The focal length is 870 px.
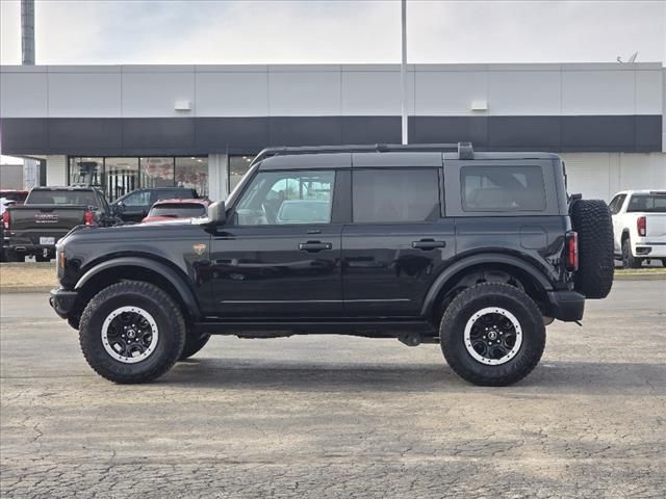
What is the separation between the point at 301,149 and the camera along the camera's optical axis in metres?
7.81

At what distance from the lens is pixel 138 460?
529cm

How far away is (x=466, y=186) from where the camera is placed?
24.7 ft

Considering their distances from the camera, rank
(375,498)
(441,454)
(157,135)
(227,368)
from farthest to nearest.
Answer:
(157,135)
(227,368)
(441,454)
(375,498)

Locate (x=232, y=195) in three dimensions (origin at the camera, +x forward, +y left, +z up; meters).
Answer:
(7.62, 0.88, 0.47)

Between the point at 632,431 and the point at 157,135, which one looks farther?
the point at 157,135

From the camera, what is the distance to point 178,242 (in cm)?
752

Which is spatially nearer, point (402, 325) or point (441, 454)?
point (441, 454)

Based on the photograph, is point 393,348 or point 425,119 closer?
point 393,348

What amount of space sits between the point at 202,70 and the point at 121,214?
37.4 feet

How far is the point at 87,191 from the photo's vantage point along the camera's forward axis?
800 inches

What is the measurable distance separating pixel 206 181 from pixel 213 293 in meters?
27.6

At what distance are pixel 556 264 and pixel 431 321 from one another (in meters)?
1.17

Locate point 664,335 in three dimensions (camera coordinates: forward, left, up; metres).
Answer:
(10.14, -3.87, -1.00)

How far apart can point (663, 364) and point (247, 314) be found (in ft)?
13.2

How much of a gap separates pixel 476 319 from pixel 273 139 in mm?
26738

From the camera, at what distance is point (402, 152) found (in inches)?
307

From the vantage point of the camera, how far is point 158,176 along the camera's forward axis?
34.5 metres

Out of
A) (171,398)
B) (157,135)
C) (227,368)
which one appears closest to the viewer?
(171,398)

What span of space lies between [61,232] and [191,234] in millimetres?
12317

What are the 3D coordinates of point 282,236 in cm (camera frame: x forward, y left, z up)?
(745, 43, 11)

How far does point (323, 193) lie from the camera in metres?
7.57

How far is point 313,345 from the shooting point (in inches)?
383
